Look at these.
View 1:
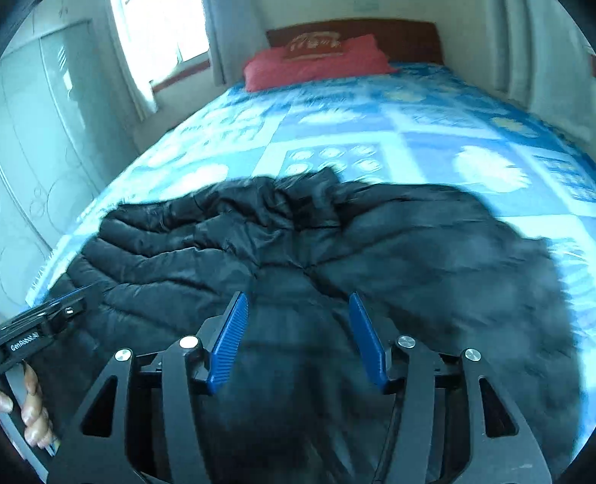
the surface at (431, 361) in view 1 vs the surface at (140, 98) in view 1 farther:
surface at (140, 98) in view 1
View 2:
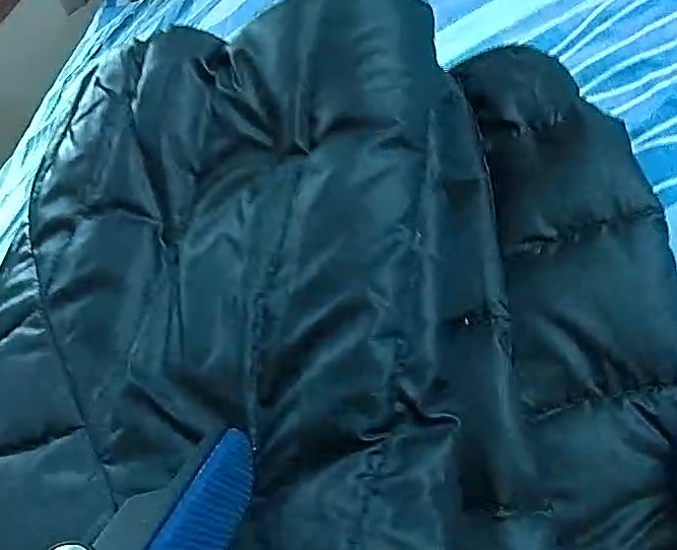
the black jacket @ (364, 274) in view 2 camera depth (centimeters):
12.4
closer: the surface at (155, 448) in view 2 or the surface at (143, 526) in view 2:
surface at (143, 526) in view 2
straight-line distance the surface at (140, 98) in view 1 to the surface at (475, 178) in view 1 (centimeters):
226.1
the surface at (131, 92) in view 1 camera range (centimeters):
131.7
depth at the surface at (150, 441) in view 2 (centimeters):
13.8
